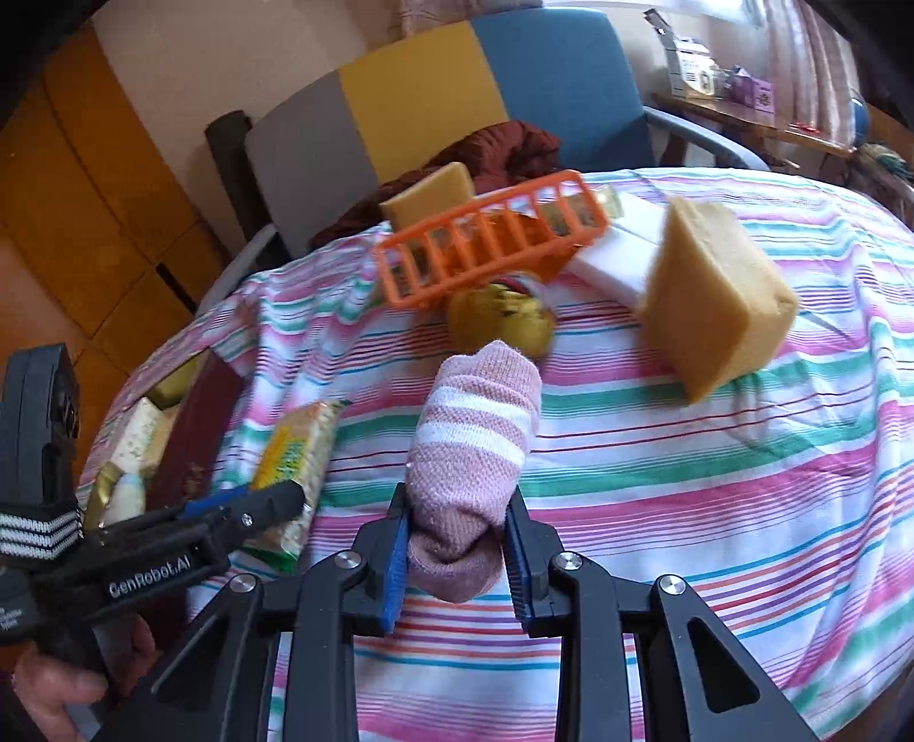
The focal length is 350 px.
> How far is the maroon garment at (509, 153) from where the picture was taken?
Around 0.574 m.
> How broad is the pink striped sock at (480, 413)?
Around 0.034 m.
> Please compute the straight-line distance between the pink striped sock at (480, 413) and the maroon garment at (509, 153).
Around 0.691 m.
